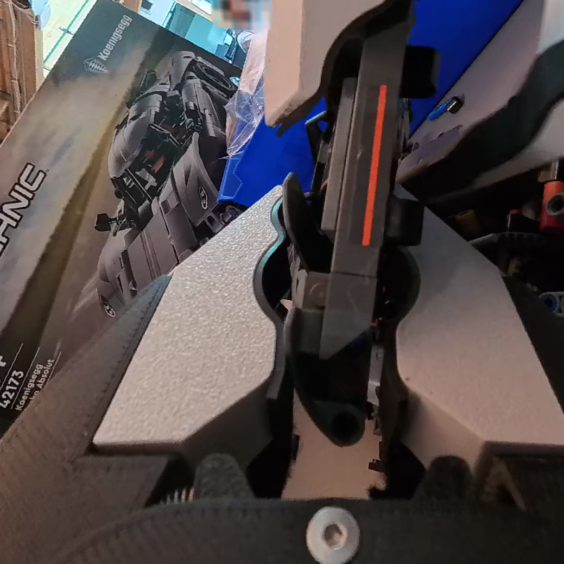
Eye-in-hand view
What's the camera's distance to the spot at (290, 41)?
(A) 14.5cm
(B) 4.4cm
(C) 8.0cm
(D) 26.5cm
(C)
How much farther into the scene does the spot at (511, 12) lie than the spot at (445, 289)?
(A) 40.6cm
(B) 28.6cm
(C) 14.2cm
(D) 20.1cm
(C)
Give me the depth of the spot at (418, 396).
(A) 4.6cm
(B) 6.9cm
(B)
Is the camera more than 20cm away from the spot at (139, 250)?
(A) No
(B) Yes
(B)
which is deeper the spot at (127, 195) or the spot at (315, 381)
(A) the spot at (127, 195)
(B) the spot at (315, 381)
(A)
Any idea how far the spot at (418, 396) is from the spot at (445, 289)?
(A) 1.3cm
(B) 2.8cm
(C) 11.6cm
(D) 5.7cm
(B)
